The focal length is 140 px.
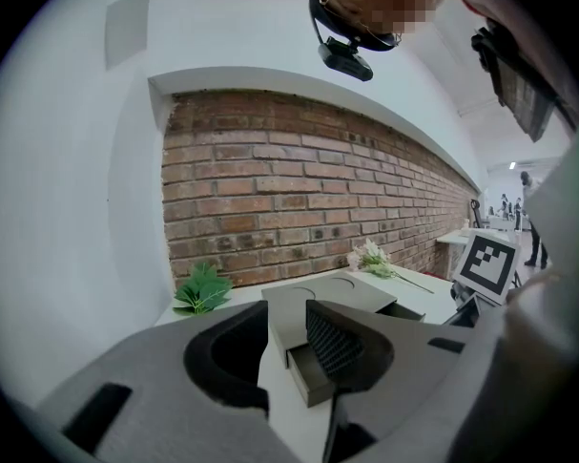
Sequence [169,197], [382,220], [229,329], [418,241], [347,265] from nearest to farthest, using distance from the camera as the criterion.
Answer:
[229,329], [169,197], [347,265], [382,220], [418,241]

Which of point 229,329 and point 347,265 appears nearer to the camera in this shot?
point 229,329

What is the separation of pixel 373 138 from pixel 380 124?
0.480ft

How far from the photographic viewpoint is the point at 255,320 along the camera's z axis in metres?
0.081

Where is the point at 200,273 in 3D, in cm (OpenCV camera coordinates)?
(-22.9, 10.9, 32.9)

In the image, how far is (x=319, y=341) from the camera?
0.264ft

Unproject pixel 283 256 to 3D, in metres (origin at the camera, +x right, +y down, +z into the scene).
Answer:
(-0.019, 0.084, 0.483)

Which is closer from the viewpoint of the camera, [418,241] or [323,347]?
[323,347]

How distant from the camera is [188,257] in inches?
15.24

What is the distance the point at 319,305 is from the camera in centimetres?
9.4

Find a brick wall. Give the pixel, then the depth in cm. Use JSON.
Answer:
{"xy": [295, 198], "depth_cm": 48.5}

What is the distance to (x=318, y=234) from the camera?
20.46 inches

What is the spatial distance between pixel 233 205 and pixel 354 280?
1.328 feet

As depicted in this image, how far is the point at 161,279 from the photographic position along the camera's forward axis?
0.316 m

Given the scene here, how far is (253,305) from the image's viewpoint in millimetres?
92

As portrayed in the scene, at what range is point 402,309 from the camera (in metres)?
0.217

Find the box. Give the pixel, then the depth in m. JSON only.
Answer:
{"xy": [329, 296], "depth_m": 0.285}

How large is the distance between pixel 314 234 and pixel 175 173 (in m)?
0.506

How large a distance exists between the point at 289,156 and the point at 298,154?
35 millimetres
